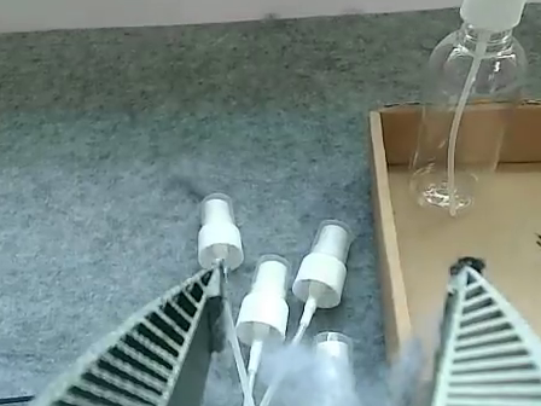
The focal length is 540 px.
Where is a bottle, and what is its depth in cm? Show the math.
Pixel: (477, 67)
Edges: (434, 49), (526, 69)
Size in the image = √((526 − 434)² + (69 − 49)²) = 94 px
True size ≈ 3.9 cm
Distance = focal length × true size ÷ size in the image = 540 × 3.9 ÷ 94 = 22.4 cm
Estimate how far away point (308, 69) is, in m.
0.39
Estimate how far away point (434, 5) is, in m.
0.42
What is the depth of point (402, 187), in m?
0.30
